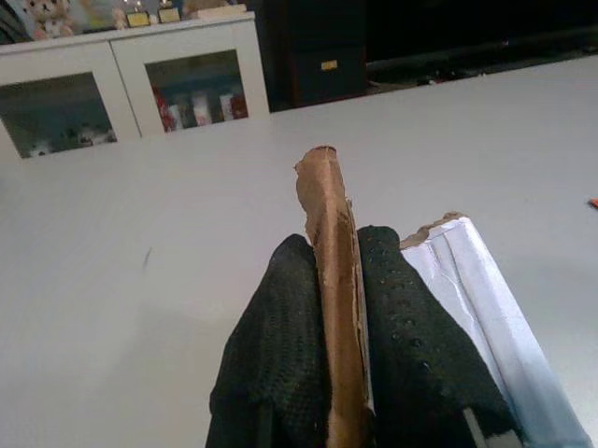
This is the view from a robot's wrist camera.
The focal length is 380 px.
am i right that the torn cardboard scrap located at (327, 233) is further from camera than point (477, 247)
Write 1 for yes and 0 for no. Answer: 0
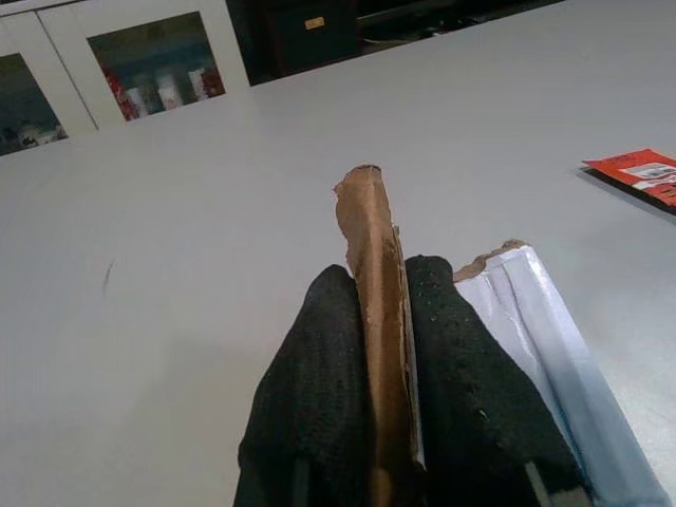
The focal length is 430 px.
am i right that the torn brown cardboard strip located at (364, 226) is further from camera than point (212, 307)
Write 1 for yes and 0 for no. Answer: 0
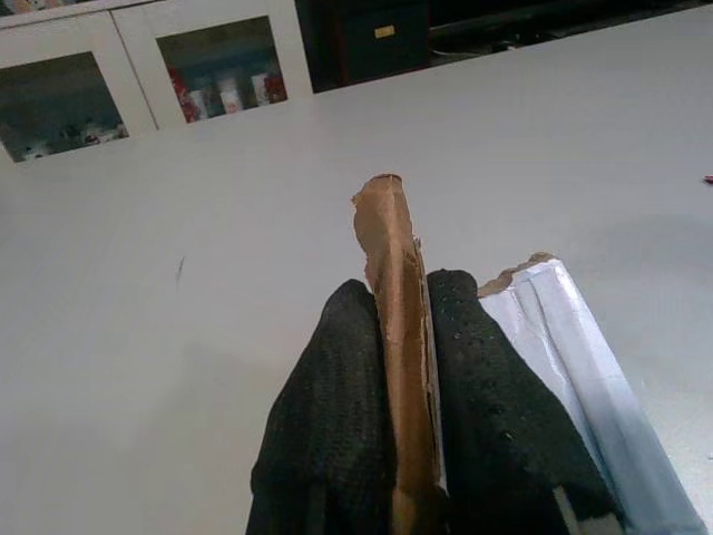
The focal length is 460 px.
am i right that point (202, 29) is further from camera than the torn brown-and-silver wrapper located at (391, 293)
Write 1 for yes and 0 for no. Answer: 1
